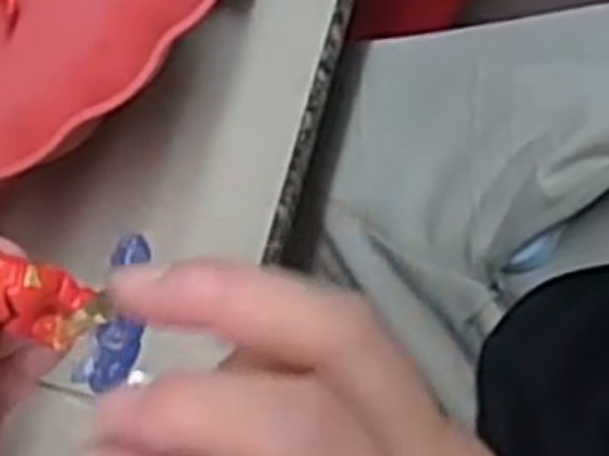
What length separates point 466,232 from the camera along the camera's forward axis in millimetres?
531

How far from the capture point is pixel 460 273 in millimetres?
529

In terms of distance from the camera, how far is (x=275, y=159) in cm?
37.3

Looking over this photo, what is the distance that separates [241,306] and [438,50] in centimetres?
39.5

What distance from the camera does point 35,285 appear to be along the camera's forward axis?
0.820ft

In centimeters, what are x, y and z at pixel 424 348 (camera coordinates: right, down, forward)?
(5.1, 5.3, 54.8)

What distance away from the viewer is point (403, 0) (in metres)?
1.024

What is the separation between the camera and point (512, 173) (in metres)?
0.526

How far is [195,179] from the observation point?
0.370 metres

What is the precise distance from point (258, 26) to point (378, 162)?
17.7cm

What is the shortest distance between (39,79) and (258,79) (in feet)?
0.226

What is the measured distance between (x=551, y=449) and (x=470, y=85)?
0.167 metres

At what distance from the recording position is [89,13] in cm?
37.1

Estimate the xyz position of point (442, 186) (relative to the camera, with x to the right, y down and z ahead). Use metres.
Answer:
(0.057, -0.017, 0.543)

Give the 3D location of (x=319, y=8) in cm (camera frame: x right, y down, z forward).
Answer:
(0.4, -7.0, 40.2)

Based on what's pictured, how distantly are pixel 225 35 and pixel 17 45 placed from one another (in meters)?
0.067

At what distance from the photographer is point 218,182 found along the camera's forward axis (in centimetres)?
36.9

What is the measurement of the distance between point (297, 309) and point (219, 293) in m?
0.014
